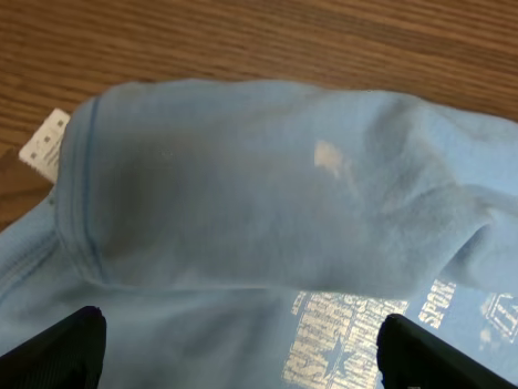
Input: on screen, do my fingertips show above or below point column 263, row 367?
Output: above
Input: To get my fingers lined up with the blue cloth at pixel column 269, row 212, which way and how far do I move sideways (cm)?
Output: right by 1.1
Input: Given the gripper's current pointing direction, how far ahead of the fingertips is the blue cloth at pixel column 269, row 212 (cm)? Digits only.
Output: 6.3
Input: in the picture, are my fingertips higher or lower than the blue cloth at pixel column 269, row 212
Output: lower
